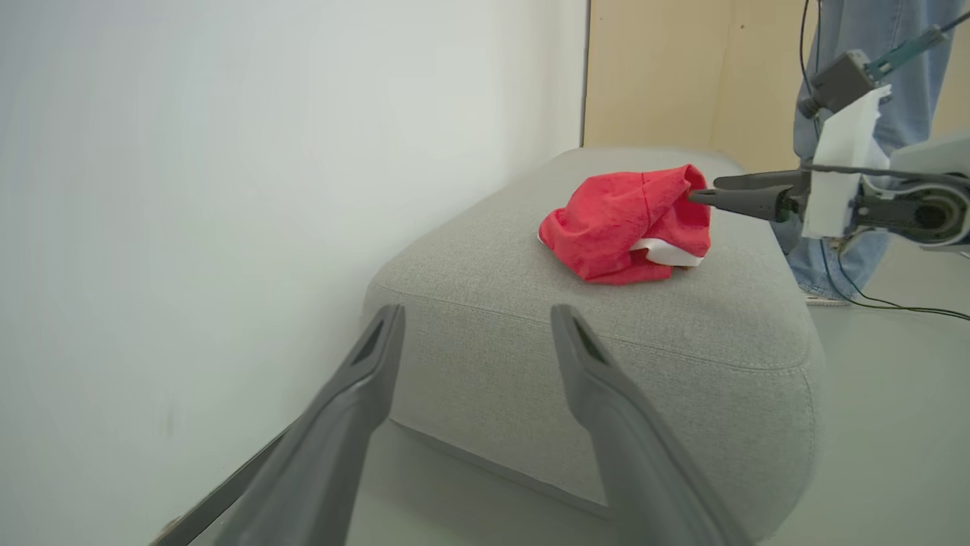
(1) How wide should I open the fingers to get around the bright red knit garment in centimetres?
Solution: I'd put it at 12.3 cm.
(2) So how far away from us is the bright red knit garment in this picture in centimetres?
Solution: The bright red knit garment sits about 37.0 cm away.
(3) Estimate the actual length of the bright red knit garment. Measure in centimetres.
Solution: I make the bright red knit garment about 18.8 cm.
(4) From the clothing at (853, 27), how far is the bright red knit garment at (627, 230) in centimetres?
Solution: They're about 73.1 cm apart.
